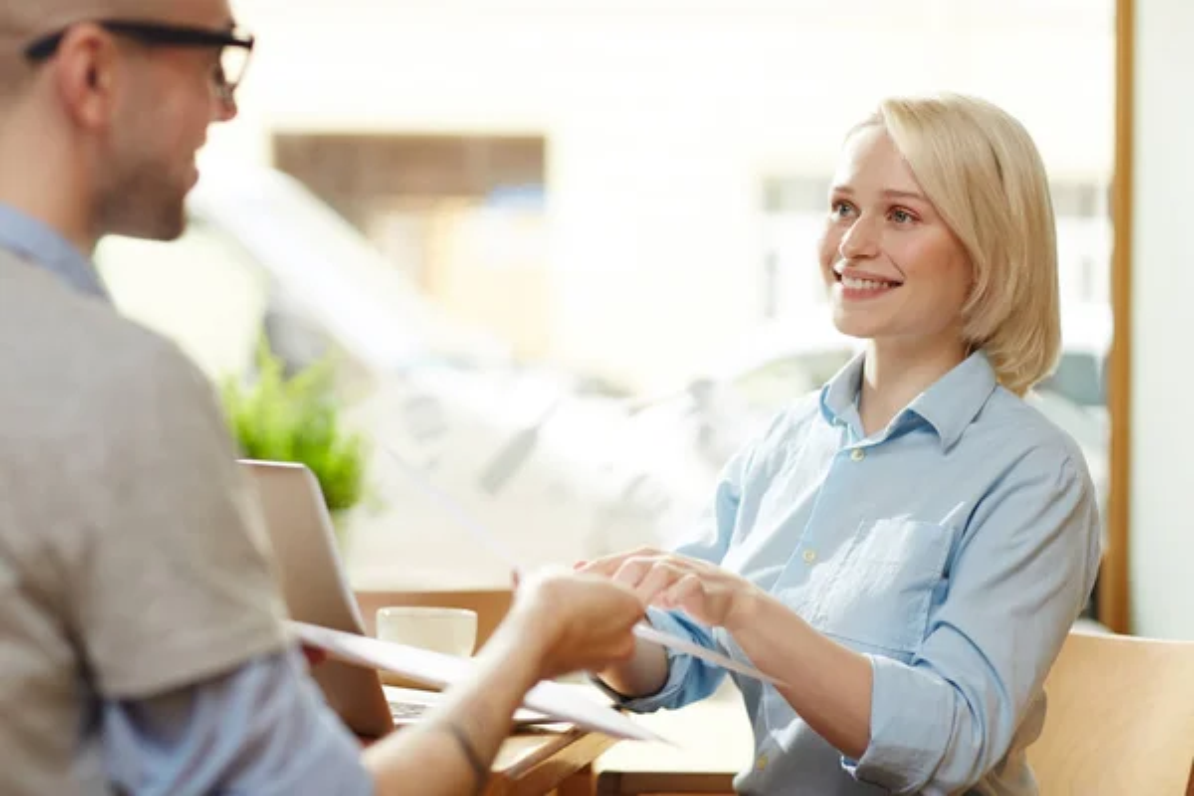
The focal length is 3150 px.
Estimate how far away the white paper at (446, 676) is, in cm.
227.2
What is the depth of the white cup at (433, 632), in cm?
272.9
